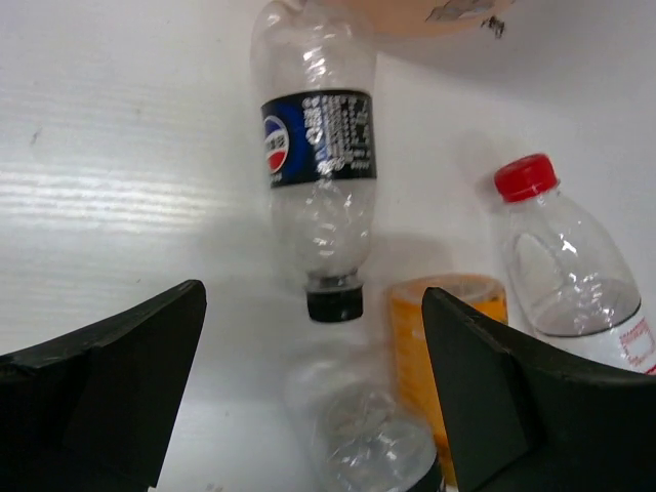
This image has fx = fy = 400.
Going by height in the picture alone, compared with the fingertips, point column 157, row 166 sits higher.
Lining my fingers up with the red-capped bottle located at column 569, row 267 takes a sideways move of 144 mm right.
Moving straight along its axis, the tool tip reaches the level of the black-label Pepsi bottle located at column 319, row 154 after 68 mm.
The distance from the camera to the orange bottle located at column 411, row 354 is 211 mm.
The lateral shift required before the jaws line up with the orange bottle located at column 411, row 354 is 50 mm right.
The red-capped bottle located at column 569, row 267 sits 229 mm from the camera.
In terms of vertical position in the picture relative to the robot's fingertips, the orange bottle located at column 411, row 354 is further down.
